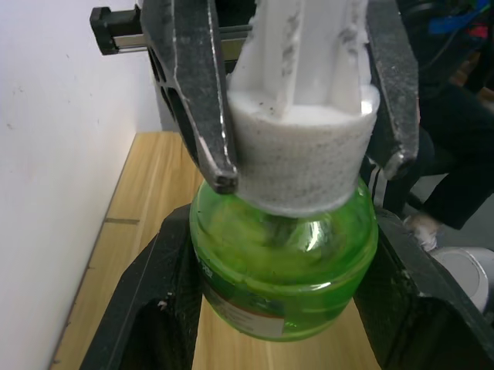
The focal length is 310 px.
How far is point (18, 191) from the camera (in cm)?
24.2
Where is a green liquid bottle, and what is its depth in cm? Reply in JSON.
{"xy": [282, 275], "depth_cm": 5.8}
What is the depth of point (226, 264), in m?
0.061
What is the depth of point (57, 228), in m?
0.293
